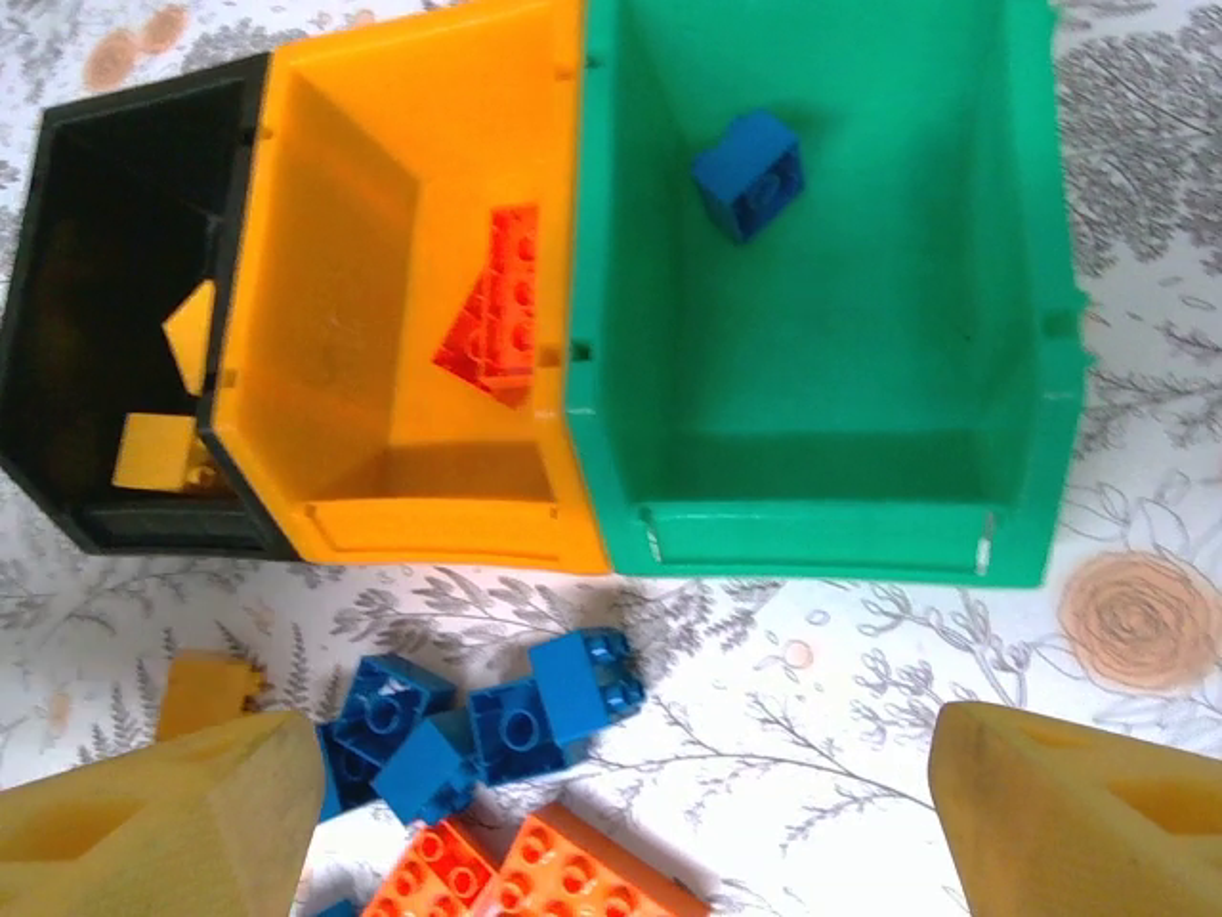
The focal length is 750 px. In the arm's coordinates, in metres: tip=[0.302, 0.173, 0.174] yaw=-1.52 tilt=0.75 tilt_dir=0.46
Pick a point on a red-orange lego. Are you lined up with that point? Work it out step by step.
Red-orange lego: pixel (443, 870)
Spot straight below the gripper: (796, 676)
Offset right in the image: about -0.118 m
Offset up in the image: about -0.061 m
Image right, in the arm's axes = (cos(yaw), sin(yaw)) = (cos(-1.52), sin(-1.52)) = (0.051, -0.999)
Image up, in the arm's axes = (-sin(yaw), cos(yaw)) = (0.999, 0.051)
Move = offset right * image right + offset up * image up = -0.118 * (0.051, -0.999) + (-0.061) * (0.999, 0.051) = (-0.067, 0.115) m
Target = tip + move = (0.302, 0.173) + (-0.067, 0.115) = (0.235, 0.288) m
Distance to move = sqrt((-0.067)^2 + 0.115^2) = 0.133 m
Lined up (within 0.02 m)? 0.133 >= 0.02, so no
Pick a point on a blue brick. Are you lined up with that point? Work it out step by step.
Blue brick: pixel (749, 176)
Spot straight below the gripper: (796, 676)
Offset right in the image: about 0.003 m
Offset up in the image: about 0.156 m
Image right, in the arm's axes = (cos(yaw), sin(yaw)) = (cos(-1.52), sin(-1.52)) = (0.051, -0.999)
Image up, in the arm's axes = (-sin(yaw), cos(yaw)) = (0.999, 0.051)
Move = offset right * image right + offset up * image up = 0.003 * (0.051, -0.999) + 0.156 * (0.999, 0.051) = (0.156, 0.005) m
Target = tip + move = (0.302, 0.173) + (0.156, 0.005) = (0.458, 0.178) m
Distance to move = sqrt(0.156^2 + 0.005^2) = 0.156 m
Lined up (within 0.02 m)? 0.156 >= 0.02, so no
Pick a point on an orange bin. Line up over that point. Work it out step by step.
Orange bin: pixel (405, 128)
Spot straight below the gripper: (796, 676)
Offset right in the image: about -0.126 m
Offset up in the image: about 0.207 m
Image right, in the arm's axes = (cos(yaw), sin(yaw)) = (cos(-1.52), sin(-1.52)) = (0.051, -0.999)
Image up, in the arm's axes = (-sin(yaw), cos(yaw)) = (0.999, 0.051)
Move = offset right * image right + offset up * image up = -0.126 * (0.051, -0.999) + 0.207 * (0.999, 0.051) = (0.200, 0.136) m
Target = tip + move = (0.302, 0.173) + (0.200, 0.136) = (0.502, 0.309) m
Distance to move = sqrt(0.200^2 + 0.136^2) = 0.242 m
Already lined up (within 0.02 m)? 0.242 >= 0.02, so no
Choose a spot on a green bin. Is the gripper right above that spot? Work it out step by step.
Green bin: pixel (833, 396)
Spot straight below the gripper: (796, 676)
Offset right in the image: about 0.020 m
Offset up in the image: about 0.091 m
Image right, in the arm's axes = (cos(yaw), sin(yaw)) = (cos(-1.52), sin(-1.52)) = (0.051, -0.999)
Image up, in the arm's axes = (-sin(yaw), cos(yaw)) = (0.999, 0.051)
Move = offset right * image right + offset up * image up = 0.020 * (0.051, -0.999) + 0.091 * (0.999, 0.051) = (0.092, -0.015) m
Target = tip + move = (0.302, 0.173) + (0.092, -0.015) = (0.394, 0.158) m
Distance to move = sqrt(0.092^2 + (-0.015)^2) = 0.093 m
Lined up (within 0.02 m)? 0.093 >= 0.02, so no
